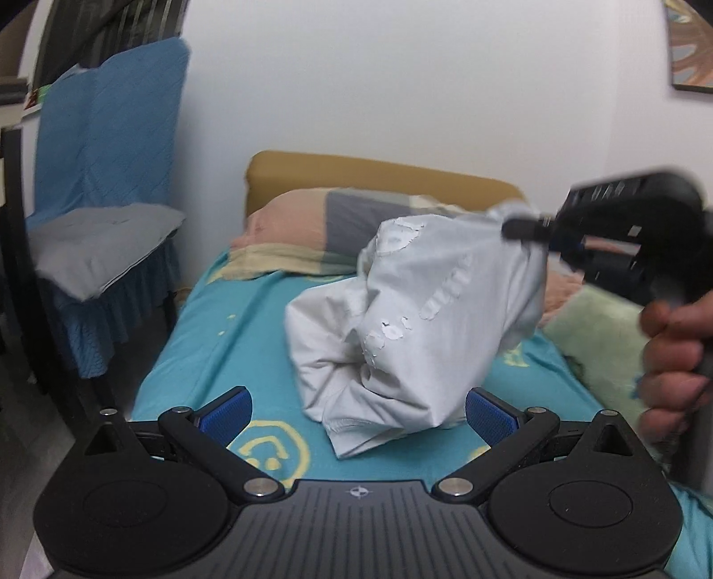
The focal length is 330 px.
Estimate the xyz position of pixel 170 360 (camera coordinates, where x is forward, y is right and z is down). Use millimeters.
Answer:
(311, -209, 57)

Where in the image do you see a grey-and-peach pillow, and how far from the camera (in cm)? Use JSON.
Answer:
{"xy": [312, 227], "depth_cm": 54.7}

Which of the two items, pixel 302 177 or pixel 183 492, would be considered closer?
pixel 183 492

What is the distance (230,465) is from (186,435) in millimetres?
20

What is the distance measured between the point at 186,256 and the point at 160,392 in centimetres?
90.6

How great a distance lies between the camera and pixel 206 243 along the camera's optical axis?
3.311ft

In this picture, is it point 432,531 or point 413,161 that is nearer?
point 432,531

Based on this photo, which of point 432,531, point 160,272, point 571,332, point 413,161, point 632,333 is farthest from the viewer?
point 413,161

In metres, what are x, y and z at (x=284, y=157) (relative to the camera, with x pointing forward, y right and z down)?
(0.813, -0.216, -0.409)

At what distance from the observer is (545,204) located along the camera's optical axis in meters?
1.002

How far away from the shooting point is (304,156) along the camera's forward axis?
82.5 cm

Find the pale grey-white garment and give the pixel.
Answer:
(415, 321)

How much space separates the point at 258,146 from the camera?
0.883 meters

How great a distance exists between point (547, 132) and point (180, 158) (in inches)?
48.37

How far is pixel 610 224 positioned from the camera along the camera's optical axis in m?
0.149

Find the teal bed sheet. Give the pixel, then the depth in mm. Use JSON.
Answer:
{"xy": [210, 339], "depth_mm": 349}

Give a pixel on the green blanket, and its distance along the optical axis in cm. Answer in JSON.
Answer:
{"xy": [593, 330], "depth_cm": 36.5}

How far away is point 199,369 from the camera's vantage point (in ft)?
0.993

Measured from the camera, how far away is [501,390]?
0.347 m

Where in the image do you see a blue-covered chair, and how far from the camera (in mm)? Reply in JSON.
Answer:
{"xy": [107, 178], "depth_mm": 679}

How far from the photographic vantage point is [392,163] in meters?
0.874

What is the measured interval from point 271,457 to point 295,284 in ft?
1.014
